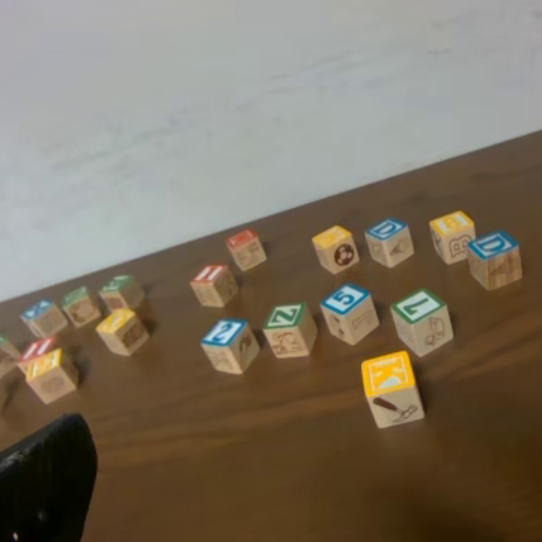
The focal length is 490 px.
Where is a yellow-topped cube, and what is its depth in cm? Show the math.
Pixel: (389, 386)
Edges: (382, 355), (400, 424)
Apparent size = √((400 - 382)² + (424 - 355)²) = 71 px
Actual size ≈ 4.2 cm
Depth = focal length × actual size / apparent size = 490 × 4.2 / 71 = 29.0 cm
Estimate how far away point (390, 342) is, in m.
0.36
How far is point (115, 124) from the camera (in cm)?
55.9
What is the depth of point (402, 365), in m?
0.30
